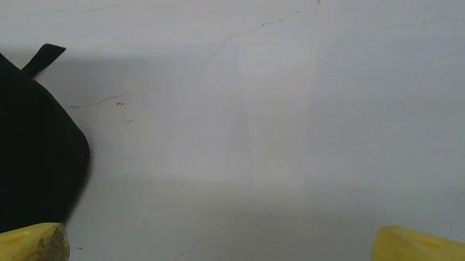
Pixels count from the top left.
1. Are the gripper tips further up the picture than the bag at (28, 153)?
no
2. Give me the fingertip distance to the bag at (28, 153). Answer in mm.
118 millimetres
